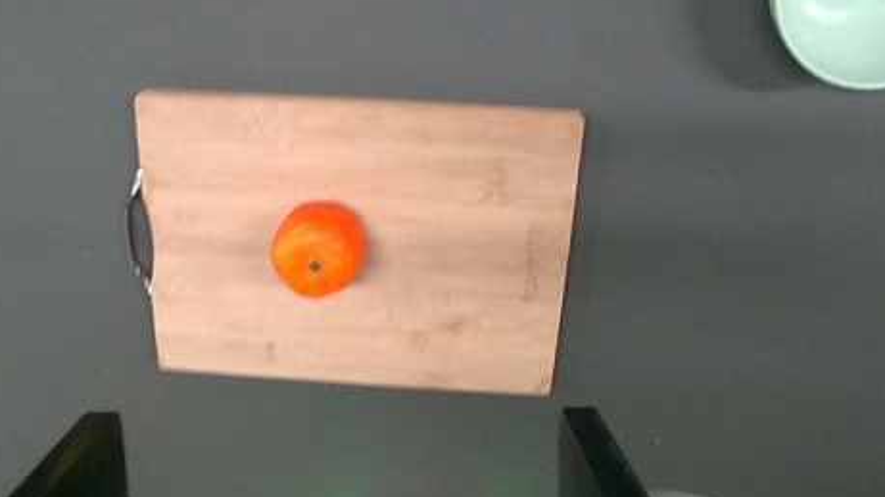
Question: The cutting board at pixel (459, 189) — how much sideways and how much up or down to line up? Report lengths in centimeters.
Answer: right 6.1 cm; up 1.8 cm

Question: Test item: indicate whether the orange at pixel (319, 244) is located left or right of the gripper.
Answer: left

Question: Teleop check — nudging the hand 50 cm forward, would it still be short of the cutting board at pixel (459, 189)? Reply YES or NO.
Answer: NO

